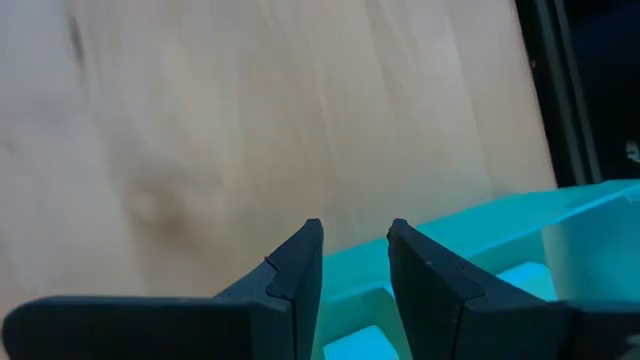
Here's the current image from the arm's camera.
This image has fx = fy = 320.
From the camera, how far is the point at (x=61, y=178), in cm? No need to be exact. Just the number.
13

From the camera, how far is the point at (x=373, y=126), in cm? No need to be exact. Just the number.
15

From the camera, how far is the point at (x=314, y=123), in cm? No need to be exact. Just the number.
15

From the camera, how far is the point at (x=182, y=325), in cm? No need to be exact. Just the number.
4

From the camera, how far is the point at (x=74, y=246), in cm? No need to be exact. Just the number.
13

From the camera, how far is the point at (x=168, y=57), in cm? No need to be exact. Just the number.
13

